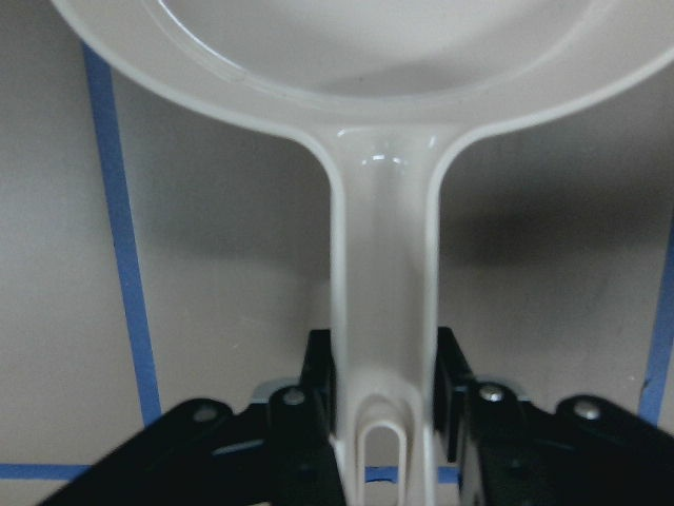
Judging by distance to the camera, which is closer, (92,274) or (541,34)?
(541,34)

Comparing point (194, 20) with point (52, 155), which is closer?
point (194, 20)

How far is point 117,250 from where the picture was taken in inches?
8.34

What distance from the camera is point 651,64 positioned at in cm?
14.1

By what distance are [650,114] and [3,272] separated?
0.923 ft

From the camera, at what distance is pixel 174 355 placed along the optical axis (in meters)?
0.22

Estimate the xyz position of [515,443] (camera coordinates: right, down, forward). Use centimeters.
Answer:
(3.3, 3.6, 9.3)

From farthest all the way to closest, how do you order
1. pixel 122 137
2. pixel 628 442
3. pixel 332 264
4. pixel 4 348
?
pixel 4 348 > pixel 122 137 > pixel 332 264 > pixel 628 442

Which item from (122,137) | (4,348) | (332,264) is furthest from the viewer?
(4,348)

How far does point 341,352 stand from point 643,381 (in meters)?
0.15

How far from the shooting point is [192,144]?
0.20m

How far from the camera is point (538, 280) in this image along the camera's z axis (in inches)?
8.20

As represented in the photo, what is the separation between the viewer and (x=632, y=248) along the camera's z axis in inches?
8.03

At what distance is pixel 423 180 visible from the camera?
15.0cm

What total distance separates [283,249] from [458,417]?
113 mm

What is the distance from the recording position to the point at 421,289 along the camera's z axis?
15.3 centimetres

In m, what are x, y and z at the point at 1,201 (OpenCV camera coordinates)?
(-0.147, -0.022, 0.209)

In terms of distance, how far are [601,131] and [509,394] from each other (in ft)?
0.44

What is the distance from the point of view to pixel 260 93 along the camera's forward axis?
0.550 ft

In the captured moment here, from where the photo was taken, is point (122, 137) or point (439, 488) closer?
point (122, 137)

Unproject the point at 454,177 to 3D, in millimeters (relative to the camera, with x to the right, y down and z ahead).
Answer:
(46, -31, 200)

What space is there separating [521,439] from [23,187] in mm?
215

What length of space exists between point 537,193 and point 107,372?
20.6 cm
